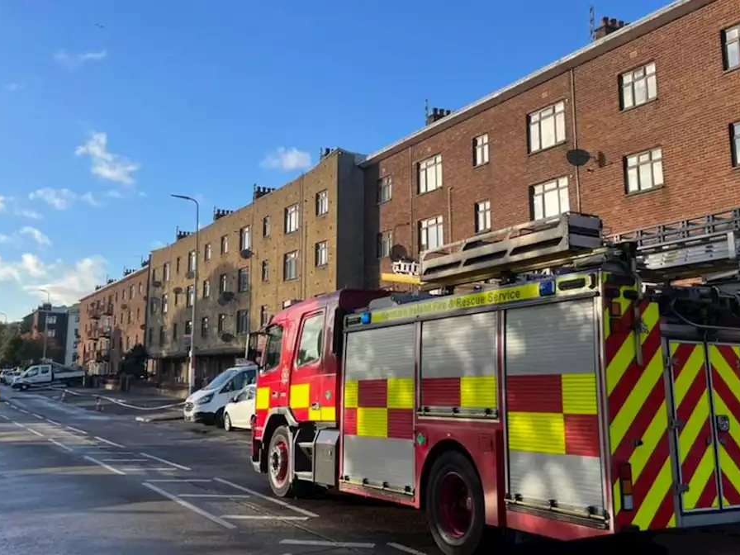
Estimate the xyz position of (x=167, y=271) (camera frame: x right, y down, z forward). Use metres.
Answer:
(-16.18, -0.49, 56.16)

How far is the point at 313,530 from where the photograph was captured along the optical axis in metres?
7.87

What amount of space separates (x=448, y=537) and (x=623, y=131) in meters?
15.8

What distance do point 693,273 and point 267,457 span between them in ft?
22.5

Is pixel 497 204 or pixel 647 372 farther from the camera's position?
pixel 497 204

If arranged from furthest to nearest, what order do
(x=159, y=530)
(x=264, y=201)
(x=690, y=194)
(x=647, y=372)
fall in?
(x=264, y=201)
(x=690, y=194)
(x=159, y=530)
(x=647, y=372)

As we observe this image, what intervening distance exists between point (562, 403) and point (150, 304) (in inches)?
2223

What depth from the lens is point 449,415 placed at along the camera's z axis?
691 centimetres

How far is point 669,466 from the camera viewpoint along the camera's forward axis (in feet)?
18.1

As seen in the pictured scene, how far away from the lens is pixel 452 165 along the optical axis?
26151mm

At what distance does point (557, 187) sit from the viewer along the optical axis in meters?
21.5

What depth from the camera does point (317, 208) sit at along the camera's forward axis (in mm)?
34409

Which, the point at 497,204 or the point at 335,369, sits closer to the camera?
the point at 335,369

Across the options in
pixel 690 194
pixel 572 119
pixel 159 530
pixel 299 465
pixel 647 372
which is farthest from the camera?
pixel 572 119

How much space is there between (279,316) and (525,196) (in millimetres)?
13628

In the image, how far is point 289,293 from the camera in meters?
36.3

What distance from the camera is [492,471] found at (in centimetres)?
619

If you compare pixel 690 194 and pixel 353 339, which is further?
pixel 690 194

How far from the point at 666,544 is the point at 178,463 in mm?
9946

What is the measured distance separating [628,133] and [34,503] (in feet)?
55.6

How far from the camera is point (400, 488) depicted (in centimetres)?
745

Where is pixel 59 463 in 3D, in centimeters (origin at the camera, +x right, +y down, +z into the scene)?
(-618, 371, 1404)

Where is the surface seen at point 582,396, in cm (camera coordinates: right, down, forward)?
(171, 96, 554)
